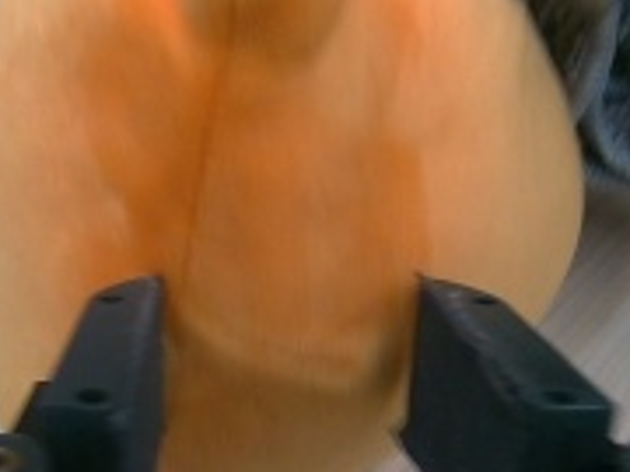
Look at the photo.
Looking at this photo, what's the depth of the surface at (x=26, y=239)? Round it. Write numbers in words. four inches
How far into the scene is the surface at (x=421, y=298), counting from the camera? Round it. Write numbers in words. four inches
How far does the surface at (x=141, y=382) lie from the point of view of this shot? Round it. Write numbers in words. three inches
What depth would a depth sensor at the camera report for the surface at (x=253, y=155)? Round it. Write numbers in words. five inches
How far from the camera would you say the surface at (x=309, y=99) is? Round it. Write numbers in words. five inches
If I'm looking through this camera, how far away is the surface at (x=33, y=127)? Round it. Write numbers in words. five inches
